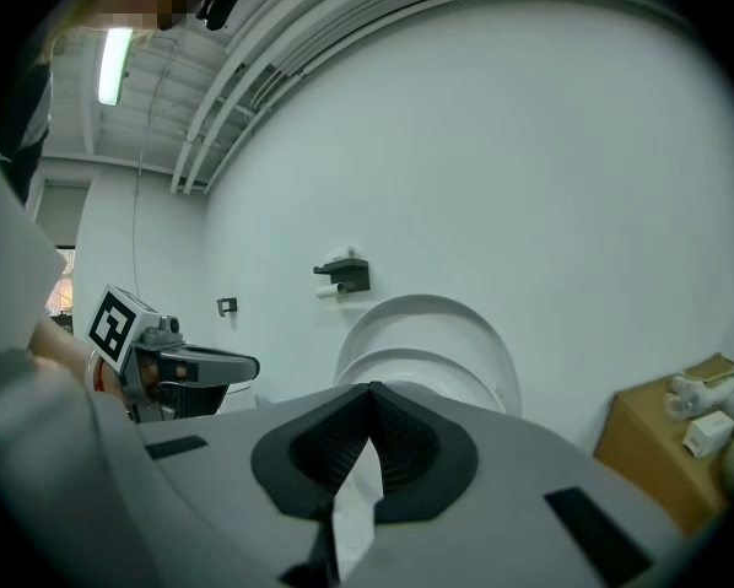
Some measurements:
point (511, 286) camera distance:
15.6 inches.
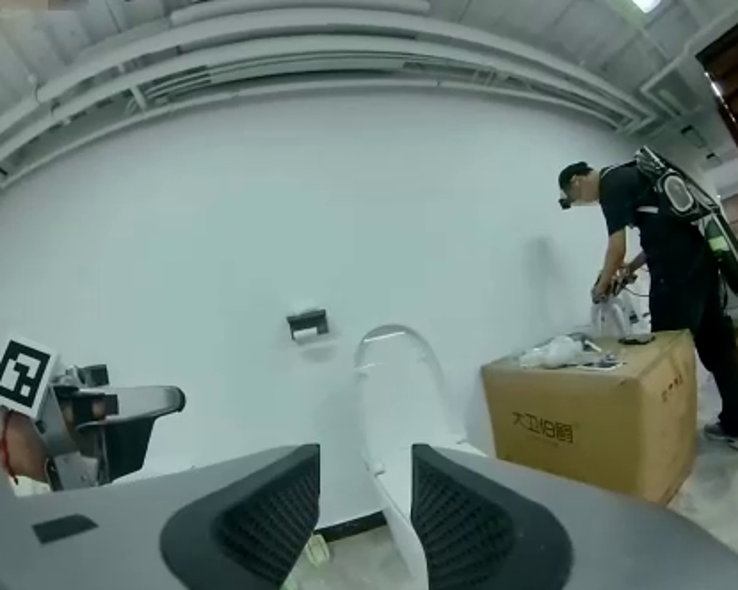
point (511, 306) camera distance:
57.4 inches.
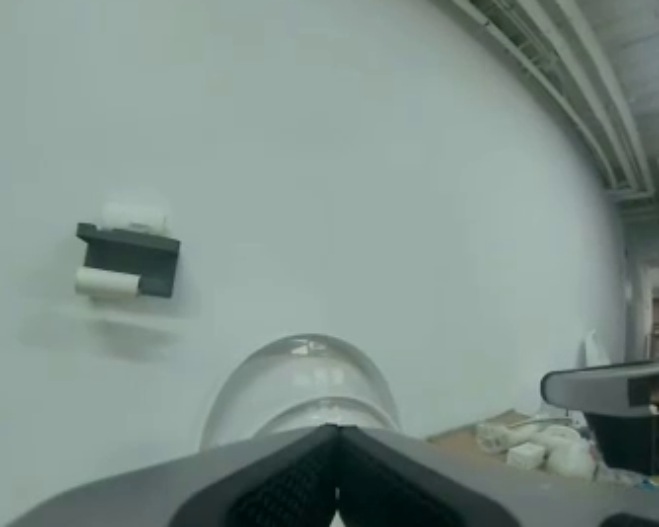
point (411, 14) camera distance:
41.1 inches.
